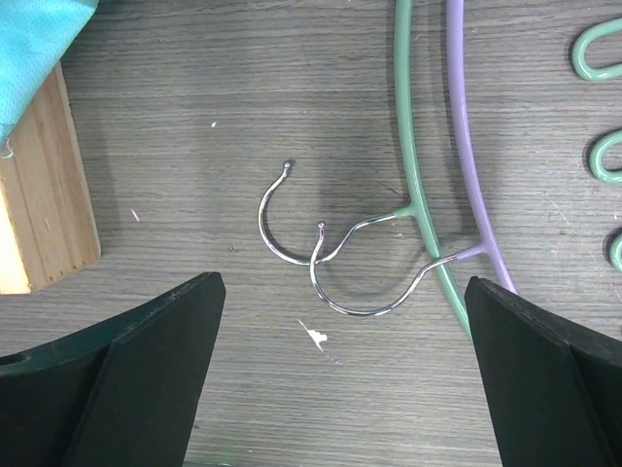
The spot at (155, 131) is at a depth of 9 inches.
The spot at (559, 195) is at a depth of 8 inches.
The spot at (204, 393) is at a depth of 11 inches.
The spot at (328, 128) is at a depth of 8 inches.
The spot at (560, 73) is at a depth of 7 inches.
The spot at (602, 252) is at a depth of 8 inches.
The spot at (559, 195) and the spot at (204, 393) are 9 inches apart.
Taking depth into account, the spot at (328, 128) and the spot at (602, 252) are 6 inches apart.
